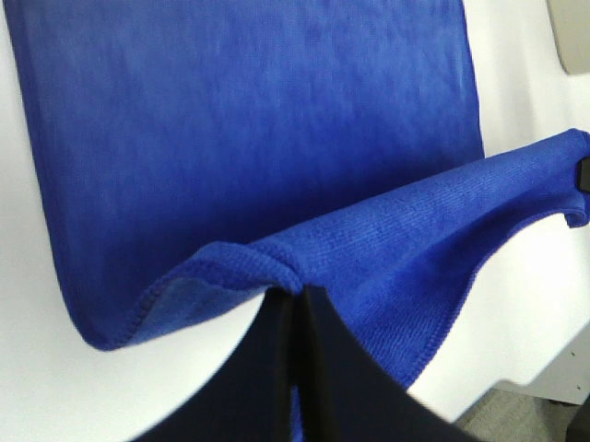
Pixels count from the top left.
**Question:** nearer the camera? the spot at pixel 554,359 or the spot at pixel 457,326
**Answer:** the spot at pixel 457,326

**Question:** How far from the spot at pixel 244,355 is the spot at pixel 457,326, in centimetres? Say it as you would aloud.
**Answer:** thirty centimetres

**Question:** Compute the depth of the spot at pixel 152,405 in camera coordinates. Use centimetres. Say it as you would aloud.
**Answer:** nineteen centimetres

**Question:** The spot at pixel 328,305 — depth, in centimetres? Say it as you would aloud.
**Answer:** ten centimetres

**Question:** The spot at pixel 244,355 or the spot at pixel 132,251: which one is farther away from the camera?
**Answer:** the spot at pixel 132,251

